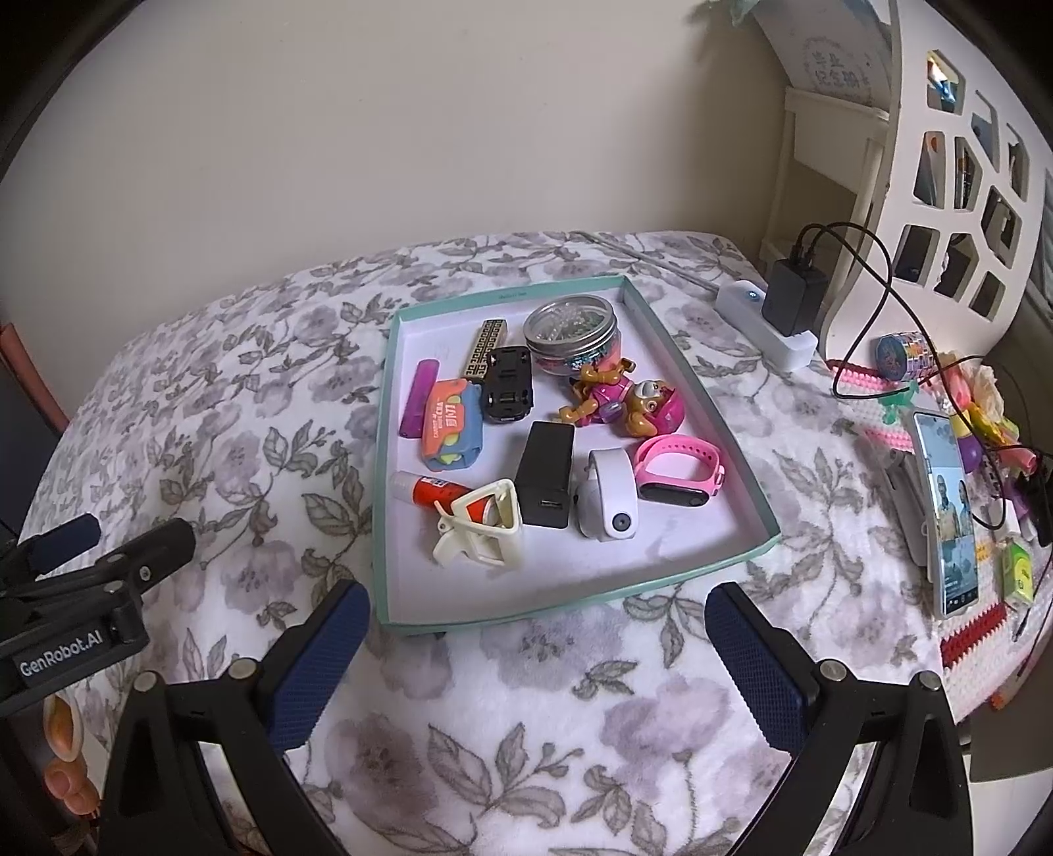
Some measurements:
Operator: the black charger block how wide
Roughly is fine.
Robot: Roughly 30 mm.
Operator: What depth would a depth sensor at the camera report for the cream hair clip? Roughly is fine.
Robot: Roughly 191 mm.
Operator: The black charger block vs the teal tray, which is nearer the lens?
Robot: The black charger block.
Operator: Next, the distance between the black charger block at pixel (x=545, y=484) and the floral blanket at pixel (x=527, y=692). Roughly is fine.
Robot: Roughly 112 mm.
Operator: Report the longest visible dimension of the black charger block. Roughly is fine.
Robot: Roughly 62 mm.
